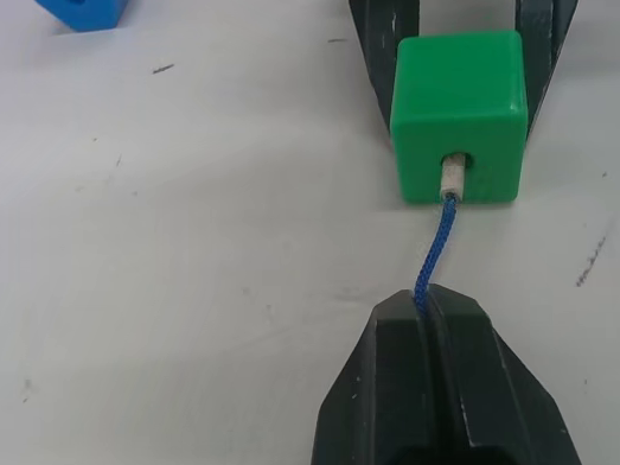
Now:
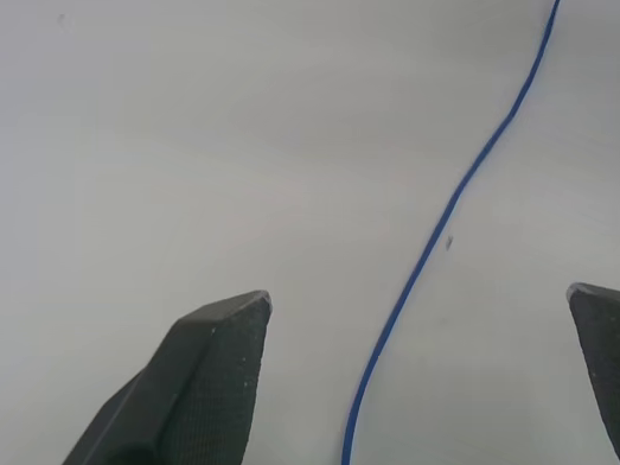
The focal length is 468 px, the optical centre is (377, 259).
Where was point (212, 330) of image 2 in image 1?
on the gripper
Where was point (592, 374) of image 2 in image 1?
on the gripper
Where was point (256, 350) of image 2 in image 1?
on the gripper
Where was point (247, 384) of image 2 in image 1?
on the gripper
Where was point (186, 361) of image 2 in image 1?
on the gripper
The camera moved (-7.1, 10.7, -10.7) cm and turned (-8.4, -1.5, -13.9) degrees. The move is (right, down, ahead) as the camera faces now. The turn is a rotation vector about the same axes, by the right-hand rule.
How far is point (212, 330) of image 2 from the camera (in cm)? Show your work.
Same point in image 1: it moves with the camera, so can't triangulate
Depth by eye ≈ 7.3 cm
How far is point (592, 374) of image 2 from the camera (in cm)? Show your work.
Same point in image 1: it moves with the camera, so can't triangulate
Depth by eye ≈ 9.2 cm
